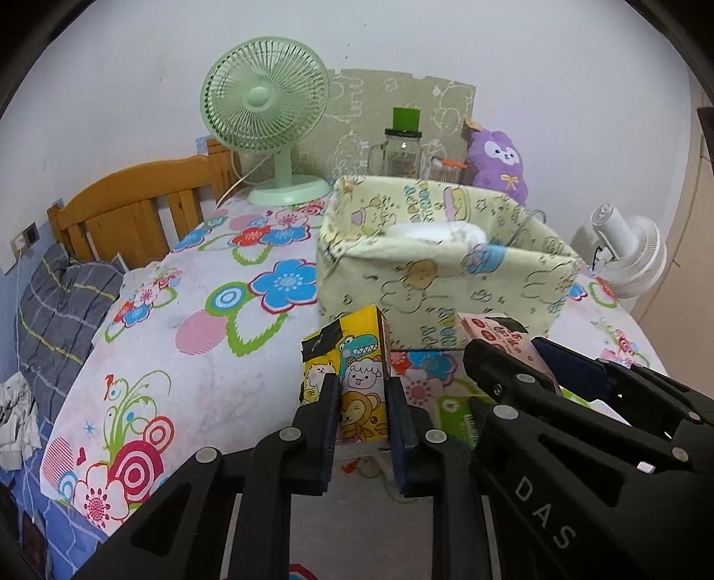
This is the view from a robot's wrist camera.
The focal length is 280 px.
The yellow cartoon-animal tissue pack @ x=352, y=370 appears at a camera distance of 12 cm.
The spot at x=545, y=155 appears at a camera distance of 53 cm.
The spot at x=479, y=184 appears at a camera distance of 50 cm.
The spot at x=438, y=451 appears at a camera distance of 7 cm.
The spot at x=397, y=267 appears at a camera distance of 16 cm.
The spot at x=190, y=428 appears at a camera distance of 16 cm.
